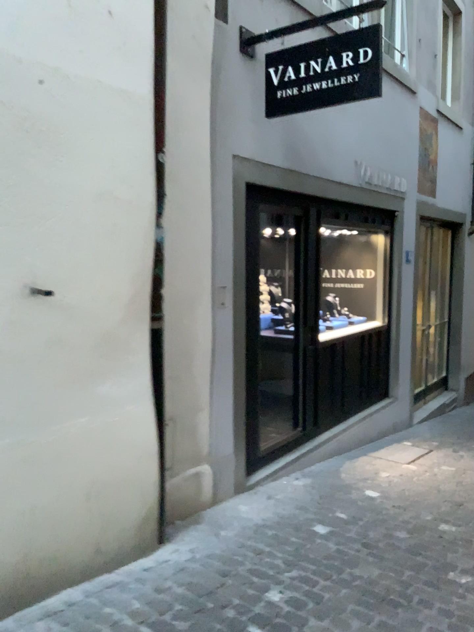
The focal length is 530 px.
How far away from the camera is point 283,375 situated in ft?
16.1

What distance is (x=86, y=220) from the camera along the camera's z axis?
7.03 feet

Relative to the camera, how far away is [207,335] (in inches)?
128

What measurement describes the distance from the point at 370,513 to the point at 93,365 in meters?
2.19

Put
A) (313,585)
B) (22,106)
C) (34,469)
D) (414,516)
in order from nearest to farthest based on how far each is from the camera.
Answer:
1. (22,106)
2. (34,469)
3. (313,585)
4. (414,516)

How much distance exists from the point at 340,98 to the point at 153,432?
2.15 metres

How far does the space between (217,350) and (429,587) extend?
173cm

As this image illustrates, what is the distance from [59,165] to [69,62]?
0.40 meters

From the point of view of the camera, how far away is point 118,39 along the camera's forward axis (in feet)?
7.30

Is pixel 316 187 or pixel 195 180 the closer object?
pixel 195 180

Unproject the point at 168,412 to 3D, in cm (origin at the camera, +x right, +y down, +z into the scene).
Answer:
(-39, 59, 302)

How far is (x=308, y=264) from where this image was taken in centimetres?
446

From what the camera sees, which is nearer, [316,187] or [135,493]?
[135,493]

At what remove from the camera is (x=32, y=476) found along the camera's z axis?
80.4 inches

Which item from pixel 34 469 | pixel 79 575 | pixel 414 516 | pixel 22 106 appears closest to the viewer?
pixel 22 106

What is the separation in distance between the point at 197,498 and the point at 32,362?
1.67 metres

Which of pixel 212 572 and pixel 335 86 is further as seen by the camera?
pixel 335 86

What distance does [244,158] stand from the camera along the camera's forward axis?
11.5 ft

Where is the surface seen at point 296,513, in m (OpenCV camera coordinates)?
(0.38, 1.28, 3.31)

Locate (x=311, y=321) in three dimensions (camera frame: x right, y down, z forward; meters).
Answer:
(0.63, 0.10, 4.46)

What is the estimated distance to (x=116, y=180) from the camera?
2.25 metres

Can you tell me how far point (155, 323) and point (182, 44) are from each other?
1513 mm

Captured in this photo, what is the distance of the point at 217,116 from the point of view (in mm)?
3225
